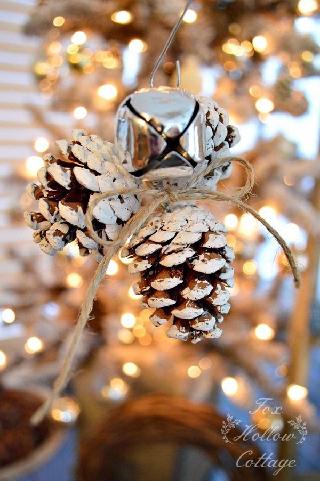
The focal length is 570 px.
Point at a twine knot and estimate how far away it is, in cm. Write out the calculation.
Location: (136, 225)
Edges: (31, 418), (242, 159)
Size in pixels = √((242 − 31)² + (418 − 159)²) = 334 px
Physical size ≈ 11.8 cm
Depth = focal length × physical size / size in pixels = 570 × 11.8 / 334 = 20.1 cm
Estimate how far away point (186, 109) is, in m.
0.189
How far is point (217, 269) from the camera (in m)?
0.200
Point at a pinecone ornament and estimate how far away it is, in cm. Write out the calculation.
Location: (183, 271)
Edges: (172, 211), (197, 341)
Size in pixels = √((197 − 172)² + (341 − 211)²) = 132 px
Physical size ≈ 4.7 cm
Depth = focal length × physical size / size in pixels = 570 × 4.7 / 132 = 20.3 cm
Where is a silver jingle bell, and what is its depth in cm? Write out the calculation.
Location: (160, 132)
Edges: (150, 178), (171, 88)
Size in pixels = √((171 − 150)² + (178 − 88)²) = 92 px
Physical size ≈ 3.1 cm
Depth = focal length × physical size / size in pixels = 570 × 3.1 / 92 = 19.2 cm
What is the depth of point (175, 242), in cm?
20.1
